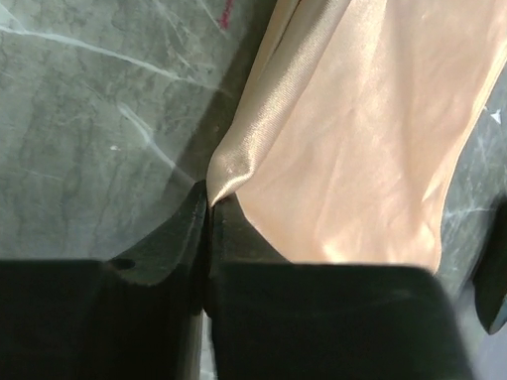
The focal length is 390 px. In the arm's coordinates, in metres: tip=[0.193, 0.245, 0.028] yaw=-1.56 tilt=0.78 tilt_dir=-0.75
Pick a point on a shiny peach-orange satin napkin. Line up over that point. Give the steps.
Shiny peach-orange satin napkin: pixel (379, 63)
Where the gripper would land: (187, 174)
Offset right in the image ≈ 0.117 m
Offset up in the image ≈ 0.037 m
Image right, in the arm's axes = (cos(yaw), sin(yaw)) = (cos(-1.56), sin(-1.56)) = (0.011, -1.000)
Image up, in the arm's axes = (-sin(yaw), cos(yaw)) = (1.000, 0.011)
Move = offset right * image right + offset up * image up = 0.117 * (0.011, -1.000) + 0.037 * (1.000, 0.011) = (0.038, -0.117) m
Target = tip + move = (0.193, 0.245) + (0.038, -0.117) = (0.231, 0.128) m
Length of the move = sqrt(0.038^2 + (-0.117)^2) = 0.123 m
Already lined up (within 0.02 m)? 0.123 >= 0.02, so no
